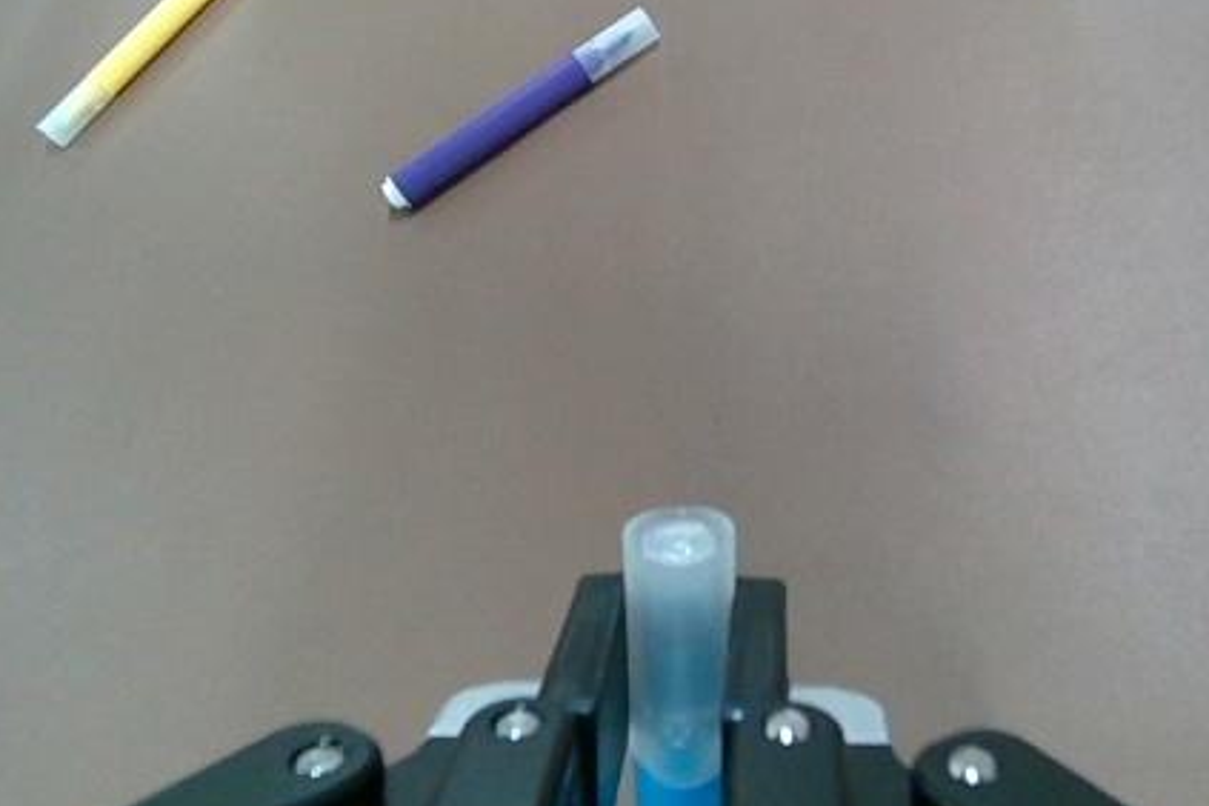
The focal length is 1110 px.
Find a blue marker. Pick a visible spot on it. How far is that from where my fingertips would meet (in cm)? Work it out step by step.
Where the fingertips would meet: pixel (688, 650), depth ~ 16.4 cm
Blue marker: pixel (630, 35), depth ~ 47.0 cm
Ahead = object depth - fingertip depth = 47.0 - 16.4 = 30.6 cm
Right of the fingertips ~ -4.5 cm
Down from the fingertips ~ -15.0 cm
Straight-line distance = sqrt(ahead**2 + right**2 + down**2) = sqrt(30.6**2 + (-4.5)**2 + (-15.0)**2) = 34.4 cm
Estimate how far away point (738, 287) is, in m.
0.39
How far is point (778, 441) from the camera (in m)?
0.35
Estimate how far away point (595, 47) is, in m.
0.47
